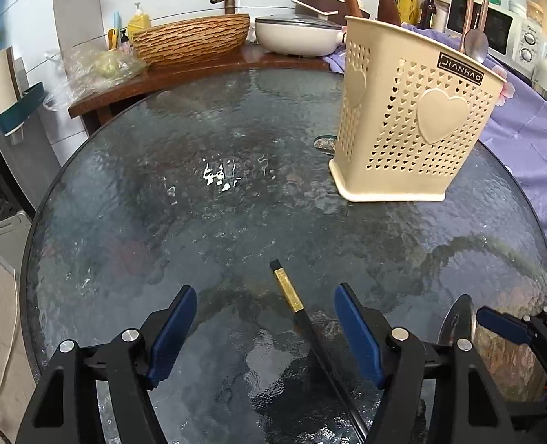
- For this image, determine the depth of pixel <442, 296>.
[A] 28.2 centimetres
[B] 15.5 centimetres
- B
- Given 20 centimetres, is the black chopstick at pixel <318, 356> nearer the camera than that?
[A] Yes
[B] No
- A
- Am I right that pixel <418, 205> is closer to the camera than pixel <236, 382>, or not?
[A] Yes
[B] No
- B
- Give the 3D distance separating pixel <111, 211> and the black chopstick at pixel <318, 356>.
[A] 45.5 centimetres
[B] 92.5 centimetres
[C] 188.0 centimetres
[D] 22.4 centimetres
- D
